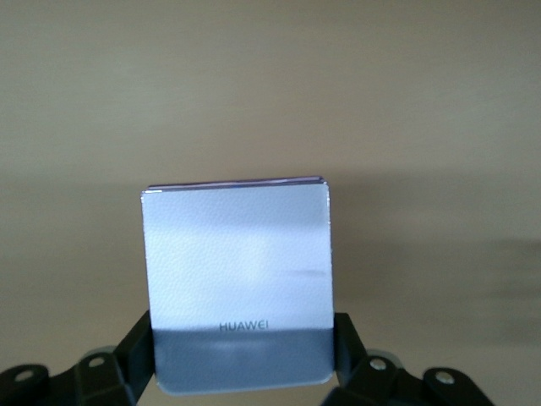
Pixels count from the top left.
Query: Along the viewing direction, how far away is the phone at pixel (x=240, y=288) (millimetres)? Format: JSON
Result: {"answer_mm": 132}
Query: Estimate depth: the spot at (x=511, y=46). Answer in millimetres. Format: JSON
Result: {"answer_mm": 256}
Query: If I'm looking through this camera, how far away is the spot at (x=453, y=311) (millimetres)? Format: JSON
Result: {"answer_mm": 295}
Query: Depth reading at the spot at (x=106, y=233) (millimetres)? Format: JSON
Result: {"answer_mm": 275}
Query: Tell me the distance from the viewpoint to the spot at (x=154, y=358). Answer in millimetres. Format: JSON
Result: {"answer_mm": 141}
Query: In this picture, how far from the camera is the spot at (x=356, y=53) (millimetres)? Format: JSON
Result: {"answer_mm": 255}
